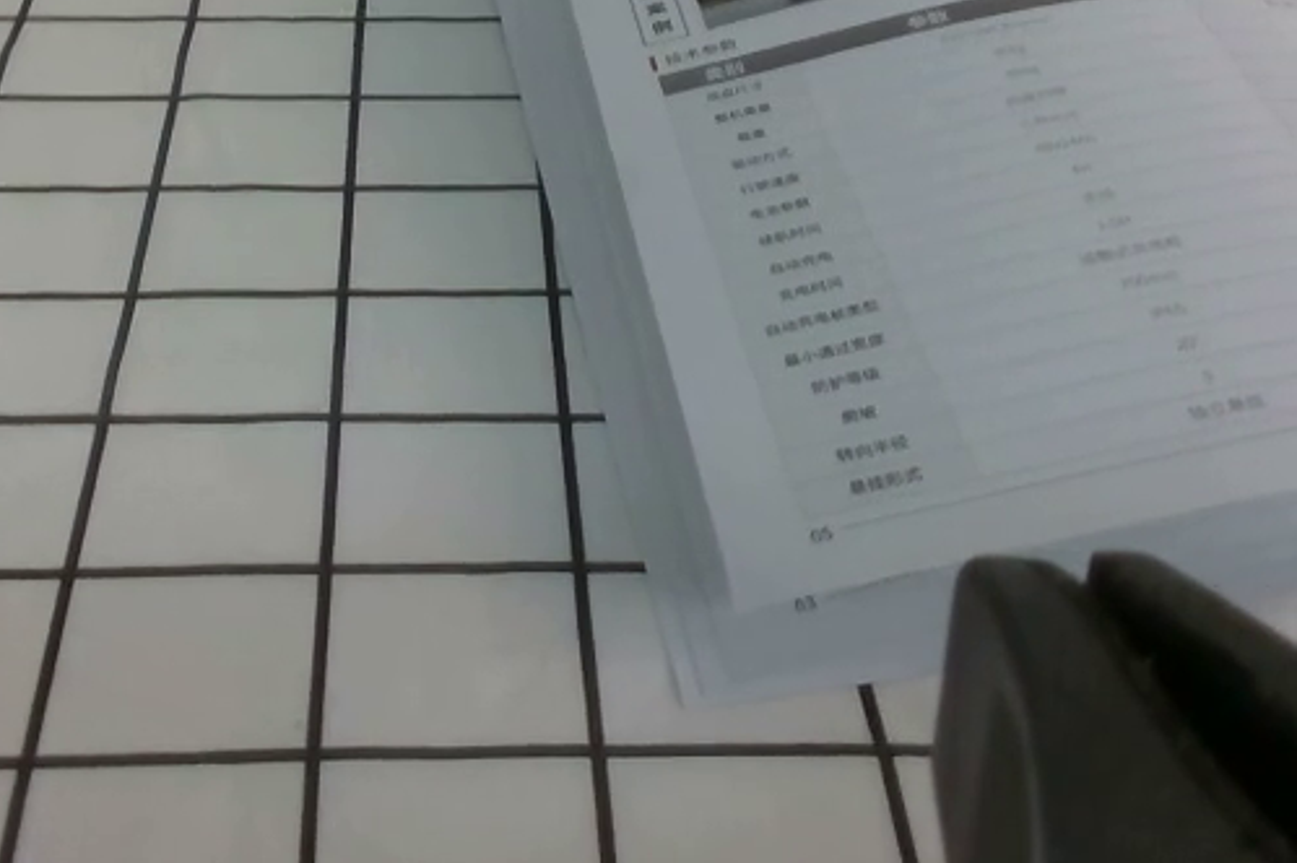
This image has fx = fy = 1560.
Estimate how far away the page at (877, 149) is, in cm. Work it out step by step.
Real size ≈ 12.7 cm
Edges: (626, 206), (1237, 69)
Size in the image = √((1237 - 626)² + (206 - 69)²) = 626 px
Distance from the camera = focal length · real size / size in the image = 1560 · 12.7 / 626 = 31.6 cm
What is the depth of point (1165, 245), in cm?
29.2
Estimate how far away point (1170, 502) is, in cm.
25.9
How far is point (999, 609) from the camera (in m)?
0.103
